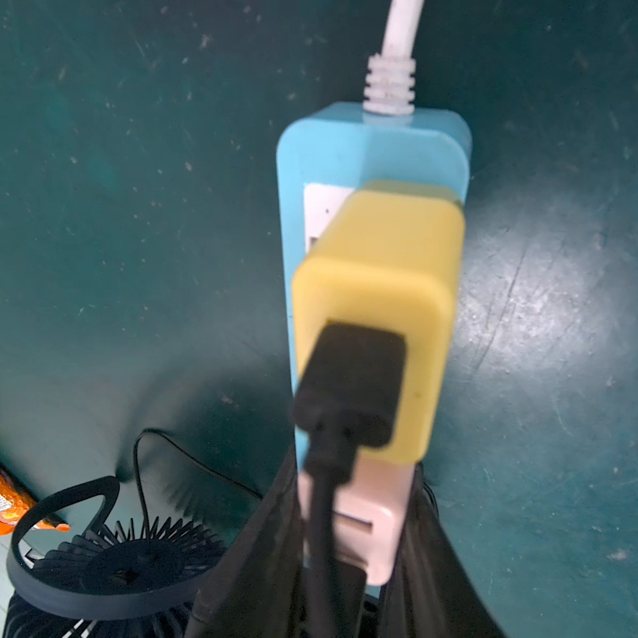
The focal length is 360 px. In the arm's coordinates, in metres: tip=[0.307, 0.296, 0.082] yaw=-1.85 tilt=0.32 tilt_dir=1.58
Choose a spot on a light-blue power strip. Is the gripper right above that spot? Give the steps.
Light-blue power strip: pixel (344, 147)
Spot straight below the gripper: (395, 348)
Offset right in the image ≈ -0.012 m
Offset up in the image ≈ 0.079 m
Image right, in the arm's axes = (cos(yaw), sin(yaw)) = (cos(-1.85), sin(-1.85)) = (-0.276, -0.961)
Image up, in the arm's axes = (-sin(yaw), cos(yaw)) = (0.961, -0.276)
Move = offset right × image right + offset up × image up = -0.012 × (-0.276, -0.961) + 0.079 × (0.961, -0.276) = (0.079, -0.010) m
Target = tip + move = (0.307, 0.296) + (0.079, -0.010) = (0.386, 0.286) m
Length of the move = √(0.079² + (-0.010)²) = 0.080 m
Lined up (within 0.02 m)? 0.080 ≥ 0.02, so no
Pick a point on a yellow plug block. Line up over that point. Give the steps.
Yellow plug block: pixel (376, 275)
Spot straight below the gripper: (395, 348)
Offset right in the image ≈ 0.005 m (as if seen from straight overhead; perspective puts the point's pixel left of the landing spot)
Offset up in the image ≈ 0.066 m
Image right, in the arm's axes = (cos(yaw), sin(yaw)) = (cos(-1.85), sin(-1.85)) = (-0.276, -0.961)
Image up, in the arm's axes = (-sin(yaw), cos(yaw)) = (0.961, -0.276)
Move = offset right × image right + offset up × image up = 0.005 × (-0.276, -0.961) + 0.066 × (0.961, -0.276) = (0.062, -0.023) m
Target = tip + move = (0.307, 0.296) + (0.062, -0.023) = (0.369, 0.273) m
Length of the move = √(0.062² + (-0.023)²) = 0.066 m
Lined up before moving (within 0.02 m)? 0.066 ≥ 0.02, so no
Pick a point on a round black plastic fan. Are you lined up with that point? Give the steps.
Round black plastic fan: pixel (110, 561)
Spot straight below the gripper: (395, 348)
Offset right in the image ≈ -0.170 m
Offset up in the image ≈ -0.168 m
Image right, in the arm's axes = (cos(yaw), sin(yaw)) = (cos(-1.85), sin(-1.85)) = (-0.276, -0.961)
Image up, in the arm's axes = (-sin(yaw), cos(yaw)) = (0.961, -0.276)
Move = offset right × image right + offset up × image up = -0.170 × (-0.276, -0.961) + (-0.168) × (0.961, -0.276) = (-0.115, 0.210) m
Target = tip + move = (0.307, 0.296) + (-0.115, 0.210) = (0.192, 0.506) m
Length of the move = √((-0.115)² + 0.210²) = 0.239 m
Lined up (within 0.02 m)? 0.239 ≥ 0.02, so no
